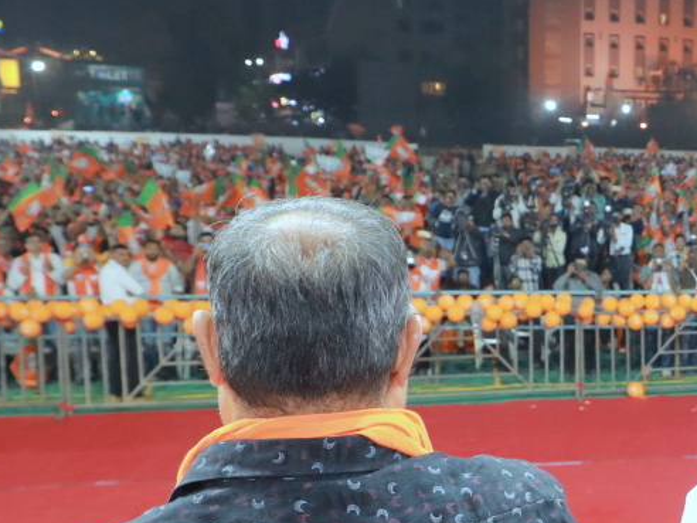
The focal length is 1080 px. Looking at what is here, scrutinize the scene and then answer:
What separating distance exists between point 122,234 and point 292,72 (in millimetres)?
67654

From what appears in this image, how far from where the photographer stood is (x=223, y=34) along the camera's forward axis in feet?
194

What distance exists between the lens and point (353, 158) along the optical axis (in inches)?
1140

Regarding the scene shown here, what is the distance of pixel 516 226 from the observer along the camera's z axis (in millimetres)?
15768

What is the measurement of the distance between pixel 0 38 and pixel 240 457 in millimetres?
71537

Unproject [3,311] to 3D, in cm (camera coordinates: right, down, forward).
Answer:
(-254, 40, 904)

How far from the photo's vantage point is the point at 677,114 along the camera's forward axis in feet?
181

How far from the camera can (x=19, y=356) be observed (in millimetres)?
9728

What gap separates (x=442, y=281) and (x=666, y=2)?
68.0m

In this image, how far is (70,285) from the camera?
9.71 metres

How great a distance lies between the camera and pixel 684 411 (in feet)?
28.8

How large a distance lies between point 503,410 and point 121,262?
3506 mm

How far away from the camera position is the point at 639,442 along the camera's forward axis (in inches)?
307

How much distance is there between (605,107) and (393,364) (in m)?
74.7

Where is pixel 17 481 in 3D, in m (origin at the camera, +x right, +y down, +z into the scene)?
(-2.02, 1.41, 7.43)

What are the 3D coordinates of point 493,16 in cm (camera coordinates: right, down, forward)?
(1095, -1808, 7982)

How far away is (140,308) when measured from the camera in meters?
9.14

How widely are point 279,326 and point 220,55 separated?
58265 millimetres
